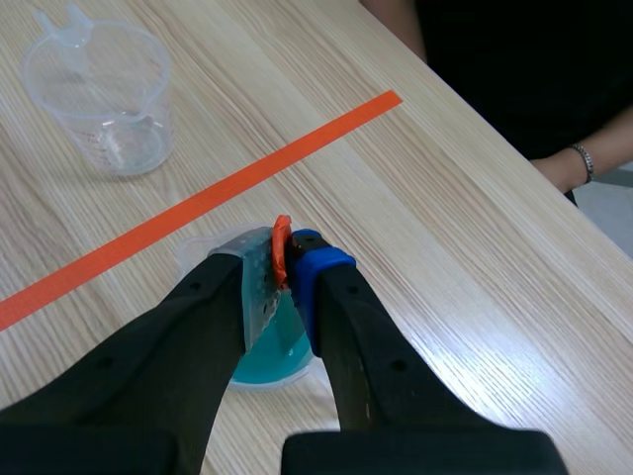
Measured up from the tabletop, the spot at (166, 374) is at 9 inches.
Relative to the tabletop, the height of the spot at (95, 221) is 0 inches.
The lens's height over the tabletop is 12 inches.
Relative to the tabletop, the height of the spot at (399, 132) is 0 inches.
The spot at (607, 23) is 3 inches above the tabletop.
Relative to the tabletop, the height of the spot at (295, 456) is 10 inches.
